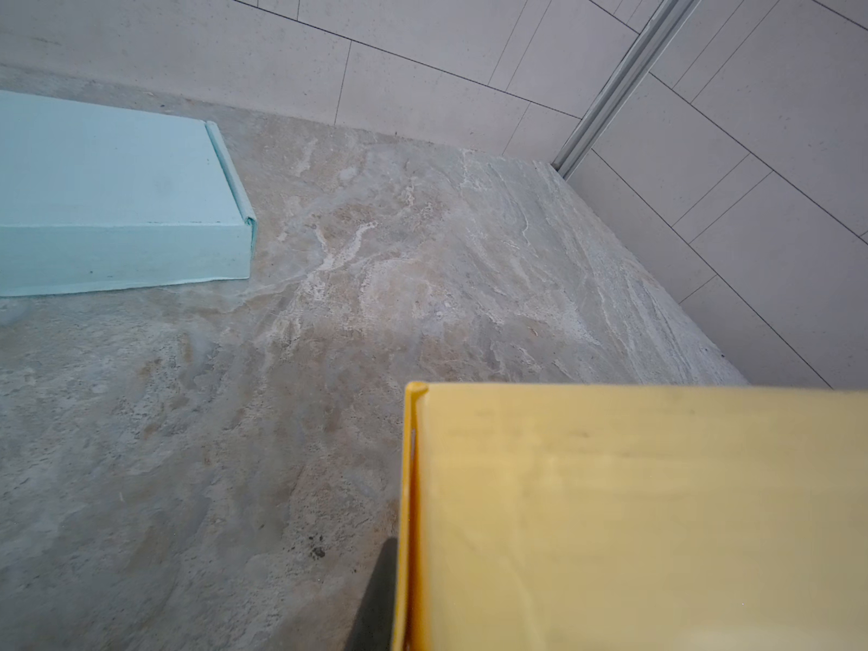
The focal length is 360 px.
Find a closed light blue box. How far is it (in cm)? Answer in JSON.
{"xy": [67, 191], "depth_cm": 18.4}
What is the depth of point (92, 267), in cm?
19.4
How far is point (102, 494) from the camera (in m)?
0.157
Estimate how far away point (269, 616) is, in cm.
15.7
